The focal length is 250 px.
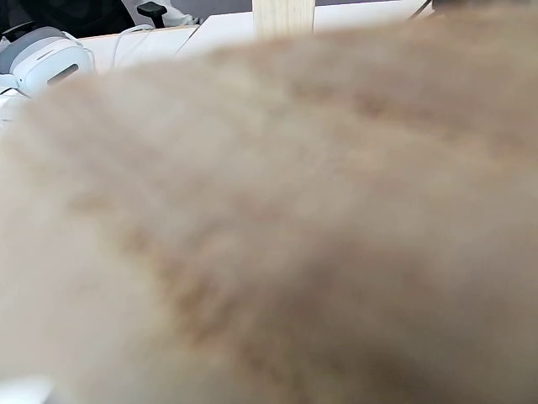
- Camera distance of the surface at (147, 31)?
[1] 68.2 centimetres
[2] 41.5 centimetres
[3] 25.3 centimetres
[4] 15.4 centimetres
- [1] 68.2 centimetres
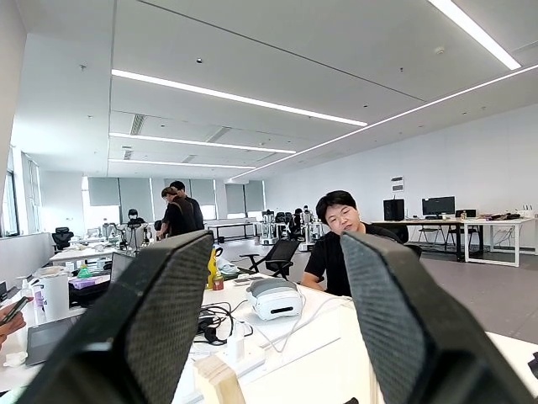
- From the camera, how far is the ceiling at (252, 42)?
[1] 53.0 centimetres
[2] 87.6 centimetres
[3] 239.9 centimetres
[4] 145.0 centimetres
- [3] 239.9 centimetres
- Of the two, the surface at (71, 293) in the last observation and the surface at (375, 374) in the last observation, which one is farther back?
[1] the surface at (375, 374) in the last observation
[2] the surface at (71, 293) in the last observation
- [2] the surface at (71, 293) in the last observation
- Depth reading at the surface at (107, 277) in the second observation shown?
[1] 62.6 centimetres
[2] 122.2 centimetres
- [2] 122.2 centimetres
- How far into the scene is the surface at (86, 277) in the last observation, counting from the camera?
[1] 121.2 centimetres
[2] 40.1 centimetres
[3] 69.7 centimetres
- [1] 121.2 centimetres
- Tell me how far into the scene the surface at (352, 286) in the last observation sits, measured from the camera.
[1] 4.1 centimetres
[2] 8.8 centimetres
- [2] 8.8 centimetres
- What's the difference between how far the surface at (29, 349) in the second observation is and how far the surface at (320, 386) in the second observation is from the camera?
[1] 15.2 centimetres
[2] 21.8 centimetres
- [2] 21.8 centimetres
